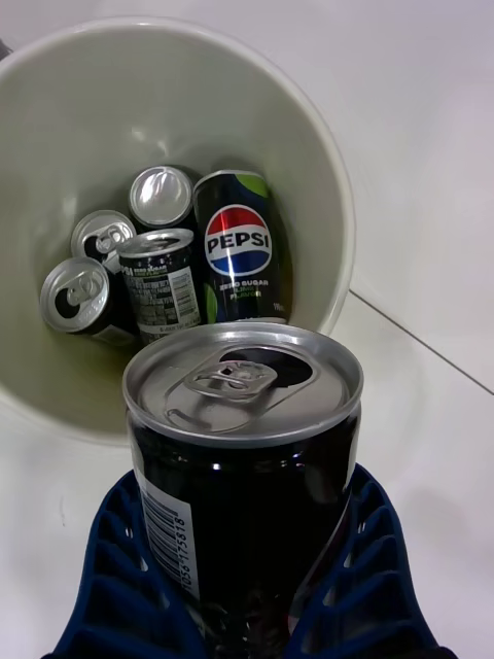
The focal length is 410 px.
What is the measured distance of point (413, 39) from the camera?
0.426 m

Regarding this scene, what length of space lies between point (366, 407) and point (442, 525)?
0.148 meters

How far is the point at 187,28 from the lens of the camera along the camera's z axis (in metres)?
0.195

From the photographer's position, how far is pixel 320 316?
0.202 metres

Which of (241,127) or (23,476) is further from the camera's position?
(23,476)

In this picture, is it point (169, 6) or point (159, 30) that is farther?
point (169, 6)

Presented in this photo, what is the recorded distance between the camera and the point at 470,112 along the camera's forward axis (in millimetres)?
426

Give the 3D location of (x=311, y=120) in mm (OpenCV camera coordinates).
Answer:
(33, -103, 196)

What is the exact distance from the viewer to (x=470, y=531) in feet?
1.370

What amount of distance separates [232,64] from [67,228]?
0.552 ft

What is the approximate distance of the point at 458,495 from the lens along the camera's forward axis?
418 millimetres

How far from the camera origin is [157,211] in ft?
1.005

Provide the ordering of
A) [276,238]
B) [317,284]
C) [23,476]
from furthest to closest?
[23,476]
[276,238]
[317,284]

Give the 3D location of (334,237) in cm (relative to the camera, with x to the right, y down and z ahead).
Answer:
(4.6, -4.8, 20.3)

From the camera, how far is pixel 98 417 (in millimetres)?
212

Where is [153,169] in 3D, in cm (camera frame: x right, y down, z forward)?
(-6.9, -12.7, 31.4)

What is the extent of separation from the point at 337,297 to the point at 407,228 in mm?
280

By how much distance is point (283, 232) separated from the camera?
28.2 centimetres

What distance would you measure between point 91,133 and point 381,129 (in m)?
0.307

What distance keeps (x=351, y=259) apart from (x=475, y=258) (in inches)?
12.09

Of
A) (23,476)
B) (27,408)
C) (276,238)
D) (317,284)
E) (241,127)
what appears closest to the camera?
(27,408)

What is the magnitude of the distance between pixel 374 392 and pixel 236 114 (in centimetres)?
29.6

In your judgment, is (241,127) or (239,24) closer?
(241,127)
